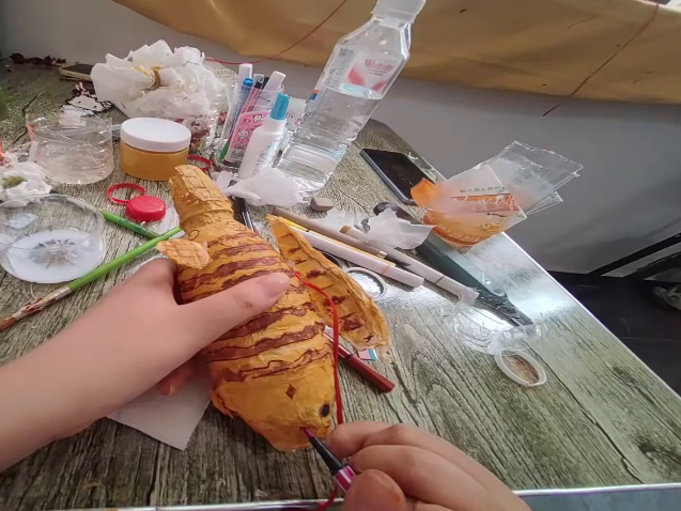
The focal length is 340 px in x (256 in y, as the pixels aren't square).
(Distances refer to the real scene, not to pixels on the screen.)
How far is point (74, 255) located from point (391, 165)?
0.43m

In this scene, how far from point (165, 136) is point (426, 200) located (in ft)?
0.85

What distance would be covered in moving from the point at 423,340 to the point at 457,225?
167 mm

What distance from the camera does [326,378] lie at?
0.17 m

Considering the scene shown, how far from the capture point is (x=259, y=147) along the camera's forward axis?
0.31 m

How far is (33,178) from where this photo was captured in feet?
0.63

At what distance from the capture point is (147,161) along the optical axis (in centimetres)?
27.0

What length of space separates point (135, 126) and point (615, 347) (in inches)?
18.64

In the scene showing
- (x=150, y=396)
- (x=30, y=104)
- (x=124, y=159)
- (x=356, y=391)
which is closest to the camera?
(x=150, y=396)

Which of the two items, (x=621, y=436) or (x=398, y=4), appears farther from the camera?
(x=621, y=436)

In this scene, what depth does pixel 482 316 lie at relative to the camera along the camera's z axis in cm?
32.2

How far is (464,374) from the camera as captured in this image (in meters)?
0.27

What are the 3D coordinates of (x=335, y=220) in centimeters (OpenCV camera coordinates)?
(-0.8, -4.7, 35.5)

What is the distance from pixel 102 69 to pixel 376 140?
1.436ft

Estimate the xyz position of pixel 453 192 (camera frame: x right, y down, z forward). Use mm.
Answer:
(98, -79, 359)

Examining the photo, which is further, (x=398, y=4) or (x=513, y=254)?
(x=513, y=254)

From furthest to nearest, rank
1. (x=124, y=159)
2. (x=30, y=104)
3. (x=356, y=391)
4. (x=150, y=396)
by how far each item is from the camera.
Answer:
(x=30, y=104) > (x=124, y=159) > (x=356, y=391) > (x=150, y=396)

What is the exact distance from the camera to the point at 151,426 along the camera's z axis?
0.492 ft

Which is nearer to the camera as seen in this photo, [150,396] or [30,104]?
[150,396]

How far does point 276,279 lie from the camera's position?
0.503 feet

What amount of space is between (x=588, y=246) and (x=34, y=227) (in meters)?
1.74

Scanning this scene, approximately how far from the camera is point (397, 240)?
1.086ft

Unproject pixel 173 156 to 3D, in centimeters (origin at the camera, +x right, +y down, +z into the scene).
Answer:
(-15.4, -12.5, 28.3)
